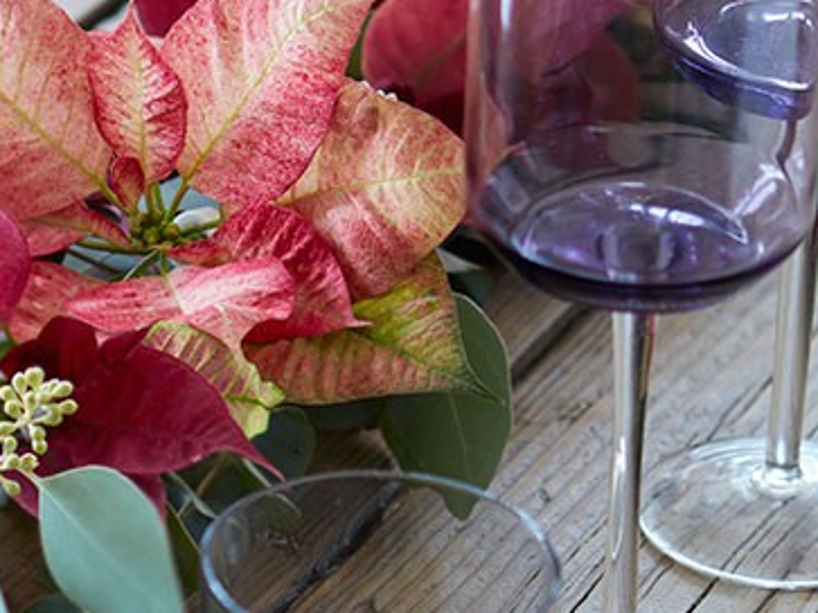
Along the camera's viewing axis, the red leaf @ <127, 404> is 93.0 centimetres out.
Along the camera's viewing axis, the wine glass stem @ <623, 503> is 92.3 centimetres out.
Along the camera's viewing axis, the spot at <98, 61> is 97.0 centimetres out.
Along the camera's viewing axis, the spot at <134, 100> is 96.7 centimetres out.
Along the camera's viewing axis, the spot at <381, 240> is 95.5 centimetres out.
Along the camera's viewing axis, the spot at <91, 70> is 97.1 centimetres out.
